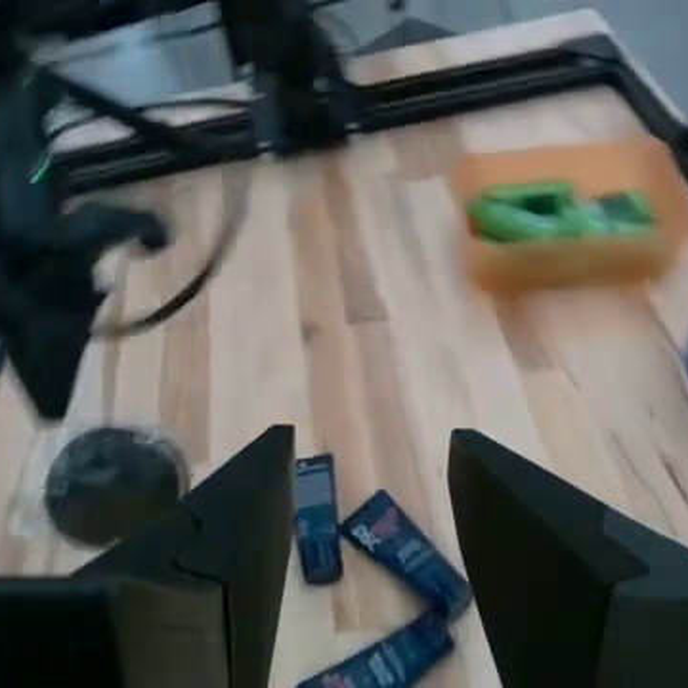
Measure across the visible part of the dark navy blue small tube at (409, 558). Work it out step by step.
True size ≈ 10.1 cm
Endpoints: (360, 509), (461, 610)
Size in the image = √((461 - 360)² + (610 - 509)²) = 143 px
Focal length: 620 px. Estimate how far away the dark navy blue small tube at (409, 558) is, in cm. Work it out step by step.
Depth = focal length · true size / size in the image = 620 · 10.1 / 143 = 43.8 cm
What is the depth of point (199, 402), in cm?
55.2
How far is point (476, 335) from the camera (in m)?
0.547
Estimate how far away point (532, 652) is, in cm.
7.4
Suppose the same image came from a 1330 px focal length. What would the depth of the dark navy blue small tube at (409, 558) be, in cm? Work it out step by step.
Depth = focal length · true size / size in the image = 1330 · 10.1 / 143 = 93.9 cm
